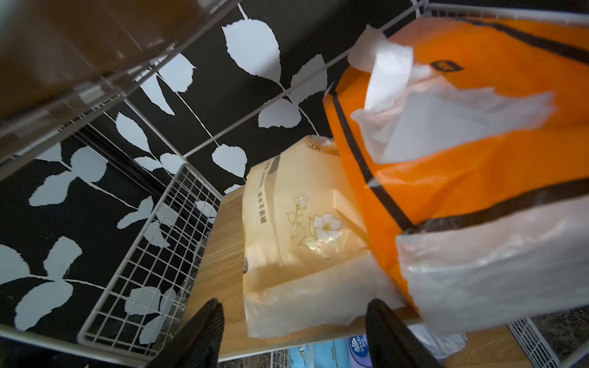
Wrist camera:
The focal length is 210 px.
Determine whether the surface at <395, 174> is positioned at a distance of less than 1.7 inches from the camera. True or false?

false

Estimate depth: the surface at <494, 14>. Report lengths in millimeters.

Seen from the camera, the surface at <494, 14> lies at a depth of 115 millimeters.

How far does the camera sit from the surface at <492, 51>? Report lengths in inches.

Along the camera's viewing axis, the surface at <492, 51> is 3.5 inches out.

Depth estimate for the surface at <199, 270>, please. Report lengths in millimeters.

The surface at <199, 270> has a depth from the camera of 225 millimeters.

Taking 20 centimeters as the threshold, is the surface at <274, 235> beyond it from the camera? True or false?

false

